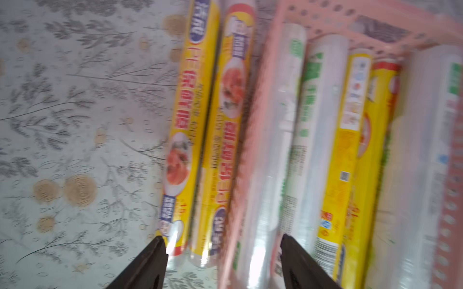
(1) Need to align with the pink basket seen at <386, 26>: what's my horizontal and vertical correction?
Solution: 18.0 centimeters to the right, then 12.2 centimeters up
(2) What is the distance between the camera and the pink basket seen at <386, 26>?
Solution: 18.2 centimeters
